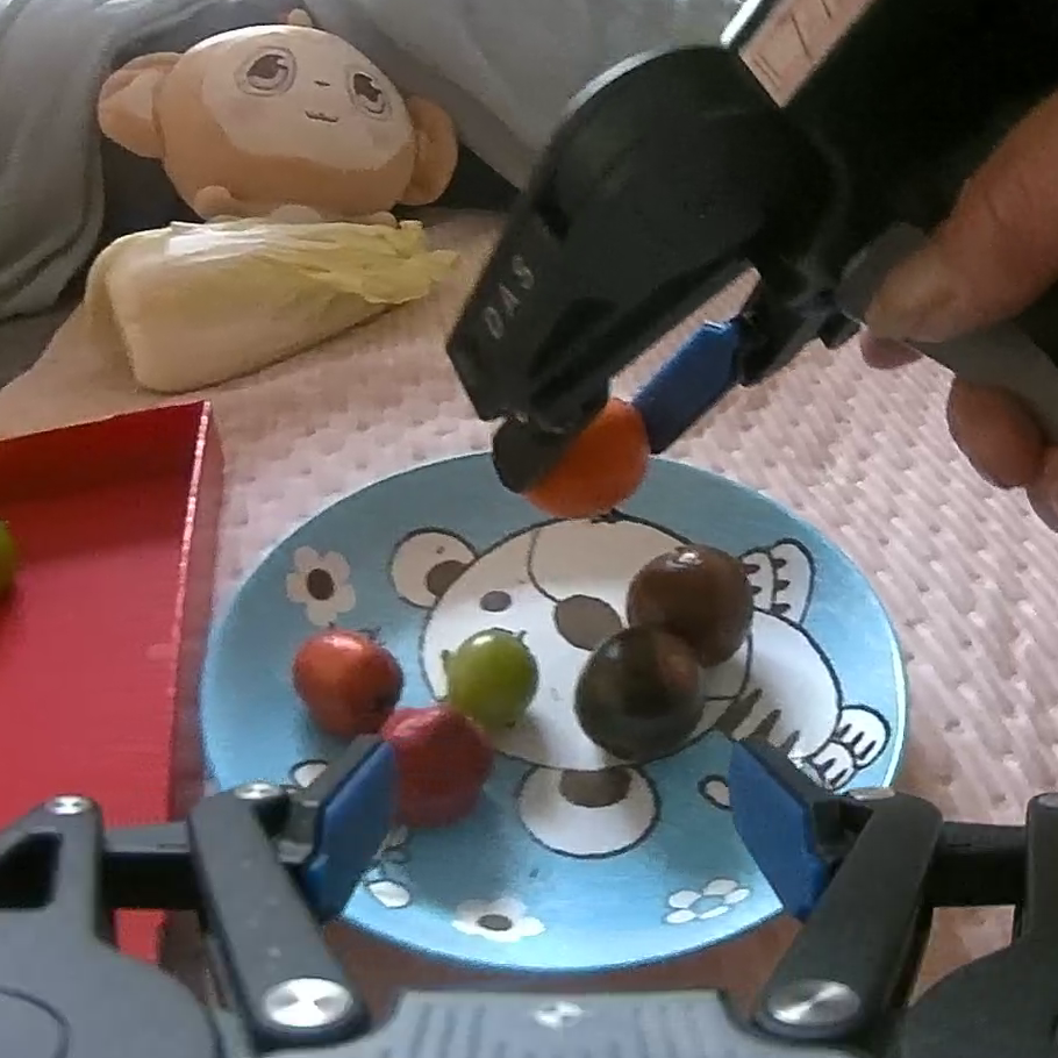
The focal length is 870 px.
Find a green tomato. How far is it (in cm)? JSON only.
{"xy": [493, 665], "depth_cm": 24.3}
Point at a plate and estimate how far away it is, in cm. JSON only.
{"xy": [584, 859], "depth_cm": 21.6}
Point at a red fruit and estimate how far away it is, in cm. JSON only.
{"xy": [345, 676], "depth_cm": 23.4}
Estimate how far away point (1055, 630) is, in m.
0.278
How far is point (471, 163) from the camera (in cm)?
56.8
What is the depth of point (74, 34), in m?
0.430
